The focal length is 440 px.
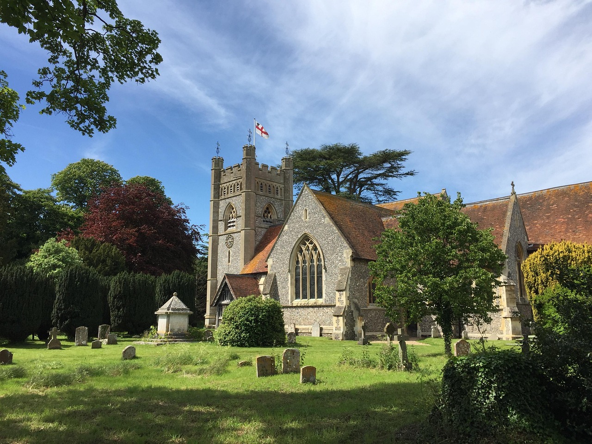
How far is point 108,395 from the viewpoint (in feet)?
28.8

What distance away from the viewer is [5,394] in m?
8.71

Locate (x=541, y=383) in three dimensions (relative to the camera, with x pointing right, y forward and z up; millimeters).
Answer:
(3280, 5875, -2157)

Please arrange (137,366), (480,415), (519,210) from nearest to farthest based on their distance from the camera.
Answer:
(480,415)
(137,366)
(519,210)

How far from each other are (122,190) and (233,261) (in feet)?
37.9

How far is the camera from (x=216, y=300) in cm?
3000

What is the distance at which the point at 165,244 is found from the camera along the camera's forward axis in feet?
122

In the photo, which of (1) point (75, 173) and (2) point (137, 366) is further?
(1) point (75, 173)

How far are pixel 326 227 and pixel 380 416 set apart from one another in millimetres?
18952

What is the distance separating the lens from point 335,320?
2345 centimetres

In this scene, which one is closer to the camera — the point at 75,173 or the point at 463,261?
the point at 463,261

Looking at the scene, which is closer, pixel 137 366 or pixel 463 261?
pixel 137 366

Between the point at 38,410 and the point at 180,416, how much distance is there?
2.47 m

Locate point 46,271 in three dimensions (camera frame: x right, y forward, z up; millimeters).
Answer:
(-15449, 27312, -3055)

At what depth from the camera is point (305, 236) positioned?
2716 cm

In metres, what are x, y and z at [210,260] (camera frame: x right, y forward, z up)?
(-7.50, 38.50, -3.34)

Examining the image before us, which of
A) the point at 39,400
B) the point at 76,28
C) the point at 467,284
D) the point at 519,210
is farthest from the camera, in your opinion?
the point at 519,210

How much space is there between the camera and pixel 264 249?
1372 inches

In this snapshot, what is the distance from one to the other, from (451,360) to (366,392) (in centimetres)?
289

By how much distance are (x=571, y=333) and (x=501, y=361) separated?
105 centimetres

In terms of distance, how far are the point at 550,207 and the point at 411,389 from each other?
23512 millimetres

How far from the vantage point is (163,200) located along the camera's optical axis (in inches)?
1699

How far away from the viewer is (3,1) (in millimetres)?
5758
